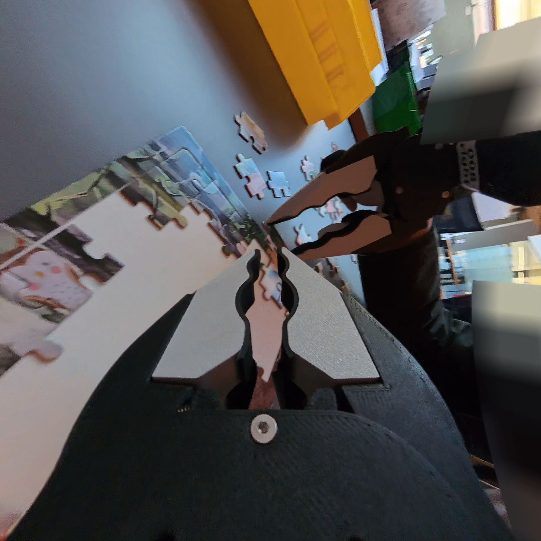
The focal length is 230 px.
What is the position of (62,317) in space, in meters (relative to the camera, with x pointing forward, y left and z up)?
(0.110, 0.101, -0.023)

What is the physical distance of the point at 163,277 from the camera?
0.15 m

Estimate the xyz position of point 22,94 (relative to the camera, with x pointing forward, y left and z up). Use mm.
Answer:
(111, 121, 86)

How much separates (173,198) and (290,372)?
5.74 inches

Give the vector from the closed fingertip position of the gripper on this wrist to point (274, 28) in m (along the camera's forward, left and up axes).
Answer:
(0.138, -0.006, 0.296)

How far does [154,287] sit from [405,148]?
0.21m

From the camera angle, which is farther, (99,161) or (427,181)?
(427,181)

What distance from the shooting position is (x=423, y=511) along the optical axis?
0.04 metres

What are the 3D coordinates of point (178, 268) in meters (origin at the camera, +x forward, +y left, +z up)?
(0.159, 0.065, 0.002)

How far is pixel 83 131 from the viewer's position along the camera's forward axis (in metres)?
0.13

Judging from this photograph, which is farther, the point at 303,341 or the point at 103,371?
the point at 103,371

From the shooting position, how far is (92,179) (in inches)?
5.04

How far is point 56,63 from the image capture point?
123 mm

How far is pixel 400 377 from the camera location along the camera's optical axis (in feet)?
0.21

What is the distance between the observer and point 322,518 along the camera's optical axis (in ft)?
0.13

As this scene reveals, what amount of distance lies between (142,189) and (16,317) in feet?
0.30

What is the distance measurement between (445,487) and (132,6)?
0.954 feet

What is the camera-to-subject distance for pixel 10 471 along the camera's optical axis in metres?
0.09

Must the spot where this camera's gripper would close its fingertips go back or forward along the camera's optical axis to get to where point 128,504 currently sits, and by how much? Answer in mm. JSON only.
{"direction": "back", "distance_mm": 112}

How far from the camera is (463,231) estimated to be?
124.3cm

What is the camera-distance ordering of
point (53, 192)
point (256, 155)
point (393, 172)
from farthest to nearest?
1. point (256, 155)
2. point (393, 172)
3. point (53, 192)

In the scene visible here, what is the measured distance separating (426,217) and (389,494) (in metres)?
0.22

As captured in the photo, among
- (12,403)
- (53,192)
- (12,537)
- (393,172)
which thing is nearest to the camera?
(12,537)

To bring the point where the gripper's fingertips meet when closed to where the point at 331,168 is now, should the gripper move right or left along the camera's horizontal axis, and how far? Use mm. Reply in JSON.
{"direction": "right", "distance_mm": 50}

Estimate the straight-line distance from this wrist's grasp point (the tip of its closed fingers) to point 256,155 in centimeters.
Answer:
14.9

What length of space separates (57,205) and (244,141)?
0.588ft
